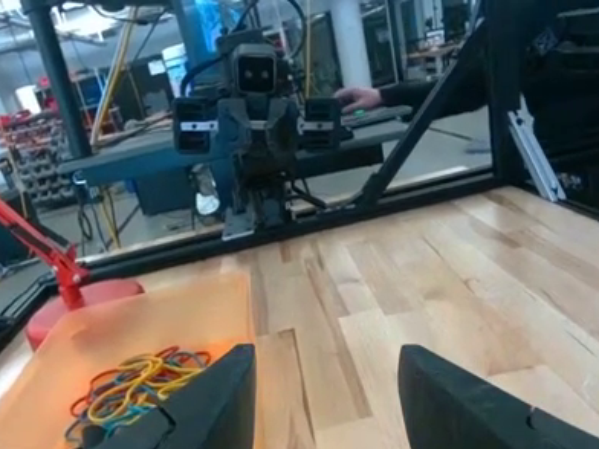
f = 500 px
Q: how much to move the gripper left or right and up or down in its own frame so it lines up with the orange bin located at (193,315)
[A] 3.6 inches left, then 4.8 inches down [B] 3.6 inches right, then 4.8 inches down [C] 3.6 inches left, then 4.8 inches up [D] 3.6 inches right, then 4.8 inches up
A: [A]
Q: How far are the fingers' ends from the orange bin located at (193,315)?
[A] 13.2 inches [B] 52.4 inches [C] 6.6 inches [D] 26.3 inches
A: [A]
